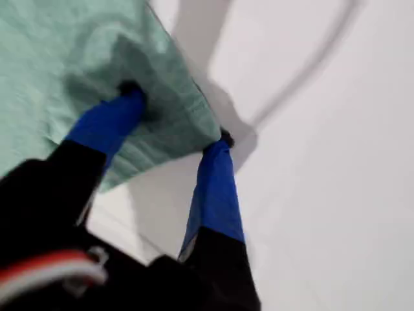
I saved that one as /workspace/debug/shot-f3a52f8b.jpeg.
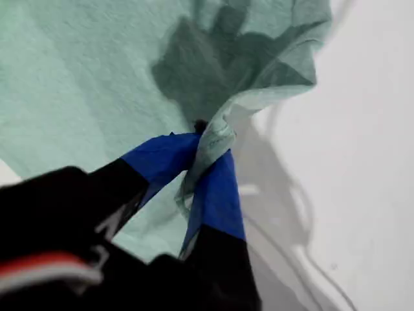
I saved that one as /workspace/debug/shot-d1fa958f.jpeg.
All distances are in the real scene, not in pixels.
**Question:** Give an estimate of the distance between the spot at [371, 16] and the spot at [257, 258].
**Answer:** 21.2 cm

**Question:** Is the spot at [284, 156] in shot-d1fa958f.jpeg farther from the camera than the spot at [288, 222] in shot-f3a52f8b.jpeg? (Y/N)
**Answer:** Y

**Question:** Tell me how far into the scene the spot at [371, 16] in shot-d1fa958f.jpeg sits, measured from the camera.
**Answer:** 19.0 cm

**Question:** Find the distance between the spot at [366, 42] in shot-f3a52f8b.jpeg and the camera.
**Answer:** 13.9 cm

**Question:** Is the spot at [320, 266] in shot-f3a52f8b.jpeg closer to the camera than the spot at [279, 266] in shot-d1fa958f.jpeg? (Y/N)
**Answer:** Y

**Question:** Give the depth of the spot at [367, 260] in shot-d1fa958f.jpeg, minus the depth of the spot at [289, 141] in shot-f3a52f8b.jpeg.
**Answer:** 8.3 cm

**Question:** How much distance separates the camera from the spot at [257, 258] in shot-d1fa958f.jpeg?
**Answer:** 29.4 cm

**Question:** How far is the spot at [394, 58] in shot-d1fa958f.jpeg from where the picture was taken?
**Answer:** 19.5 cm

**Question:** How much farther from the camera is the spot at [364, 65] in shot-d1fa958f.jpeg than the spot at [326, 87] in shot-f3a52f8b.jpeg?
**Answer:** 4.9 cm

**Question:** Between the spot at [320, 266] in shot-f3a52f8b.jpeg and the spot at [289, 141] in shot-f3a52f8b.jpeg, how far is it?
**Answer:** 9.9 cm

